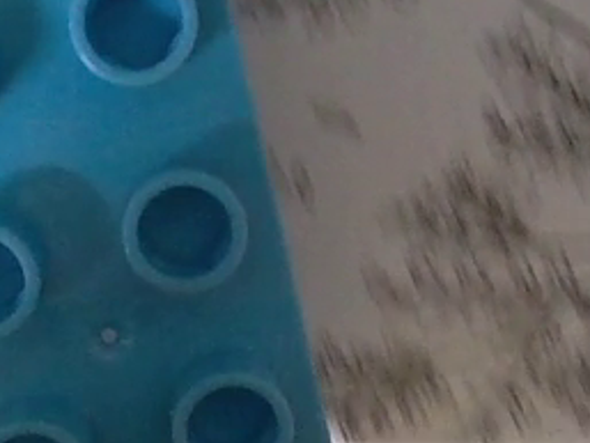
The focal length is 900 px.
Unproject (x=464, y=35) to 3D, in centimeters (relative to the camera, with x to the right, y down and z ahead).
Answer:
(1.7, -1.9, 9.3)

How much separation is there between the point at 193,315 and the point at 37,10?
28 mm

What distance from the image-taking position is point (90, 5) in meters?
0.069

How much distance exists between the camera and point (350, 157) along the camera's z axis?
0.319ft

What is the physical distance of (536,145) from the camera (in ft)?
0.320

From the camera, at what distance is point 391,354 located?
10.5cm

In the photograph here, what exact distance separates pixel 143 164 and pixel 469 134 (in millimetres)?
39

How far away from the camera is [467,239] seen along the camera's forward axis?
3.96 inches

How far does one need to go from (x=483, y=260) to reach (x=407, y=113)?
0.061 ft

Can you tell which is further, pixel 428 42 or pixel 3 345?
pixel 428 42

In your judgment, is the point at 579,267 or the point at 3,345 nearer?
the point at 3,345

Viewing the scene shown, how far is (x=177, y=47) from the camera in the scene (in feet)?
0.226

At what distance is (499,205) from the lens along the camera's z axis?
0.099m

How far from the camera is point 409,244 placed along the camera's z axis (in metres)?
0.101

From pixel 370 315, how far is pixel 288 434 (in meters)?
0.030

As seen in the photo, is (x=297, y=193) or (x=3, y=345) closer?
(x=3, y=345)

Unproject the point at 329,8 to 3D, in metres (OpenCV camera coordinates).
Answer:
(0.003, -0.022, 0.092)

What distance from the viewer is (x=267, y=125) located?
0.096 metres

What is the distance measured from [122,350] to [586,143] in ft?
0.174

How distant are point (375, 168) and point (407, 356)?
23 millimetres

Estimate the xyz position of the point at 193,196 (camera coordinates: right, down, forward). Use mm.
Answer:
(-8, -2, 74)
